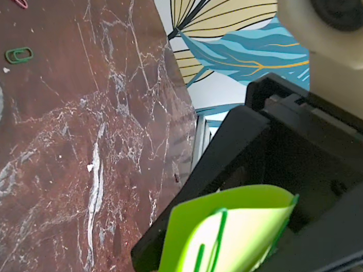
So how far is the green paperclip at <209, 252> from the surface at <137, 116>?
32.3 centimetres.
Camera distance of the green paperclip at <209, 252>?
9.7 centimetres.
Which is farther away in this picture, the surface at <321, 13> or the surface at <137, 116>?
The surface at <137, 116>.
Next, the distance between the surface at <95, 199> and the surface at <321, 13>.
22.8 centimetres.
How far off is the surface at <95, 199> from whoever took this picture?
28.5 centimetres.
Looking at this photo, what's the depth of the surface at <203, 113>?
71.9 centimetres.
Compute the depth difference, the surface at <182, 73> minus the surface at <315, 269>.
56.2 centimetres.
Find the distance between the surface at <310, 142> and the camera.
14.4 centimetres.
